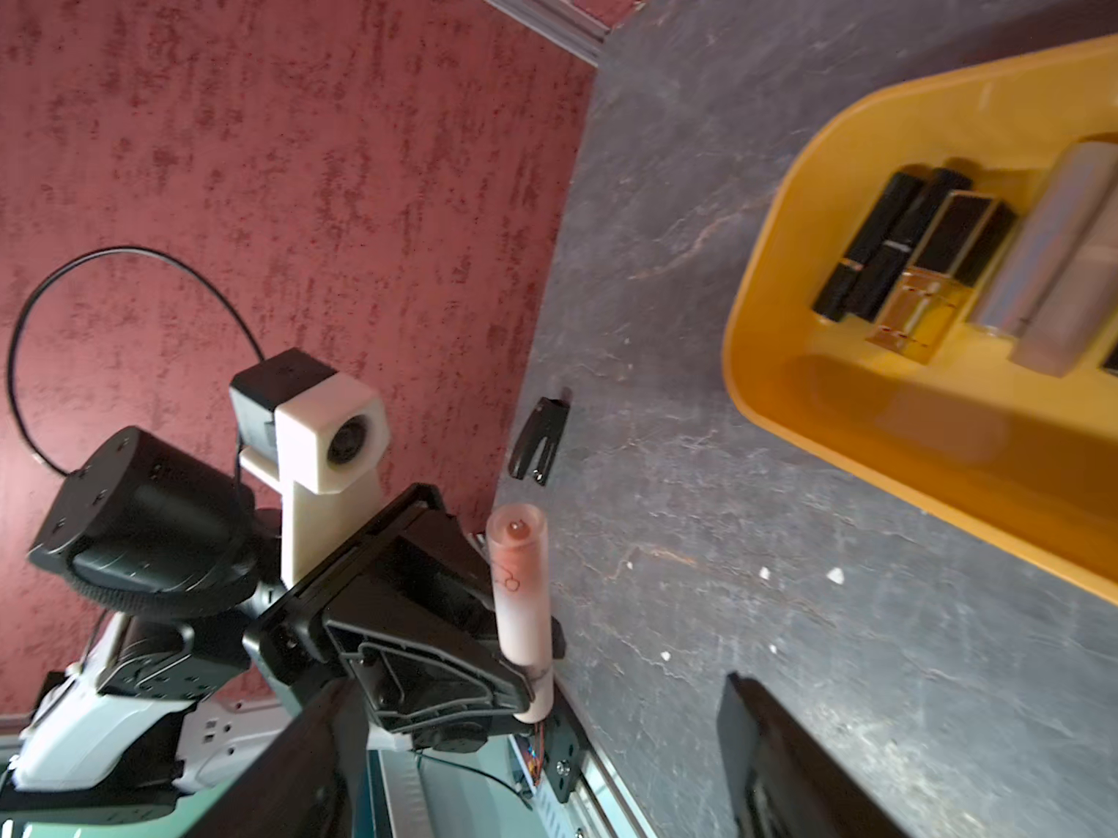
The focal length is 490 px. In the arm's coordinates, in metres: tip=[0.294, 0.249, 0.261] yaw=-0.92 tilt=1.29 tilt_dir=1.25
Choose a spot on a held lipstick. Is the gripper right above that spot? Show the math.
Held lipstick: pixel (521, 595)
Where the gripper would land: (1091, 703)
Gap right in the image ≈ -0.049 m
Gap up in the image ≈ 0.028 m
Image right, in the arm's axes = (cos(yaw), sin(yaw)) = (cos(-0.92), sin(-0.92)) = (0.606, -0.796)
Image up, in the arm's axes = (-sin(yaw), cos(yaw)) = (0.796, 0.606)
Move = gap right × image right + gap up × image up = -0.049 × (0.606, -0.796) + 0.028 × (0.796, 0.606) = (-0.007, 0.056) m
Goal = tip + move = (0.294, 0.249) + (-0.007, 0.056) = (0.287, 0.305) m
Distance to move = √((-0.007)² + 0.056²) = 0.056 m
Lined up (within 0.02 m)? 0.056 ≥ 0.02, so no
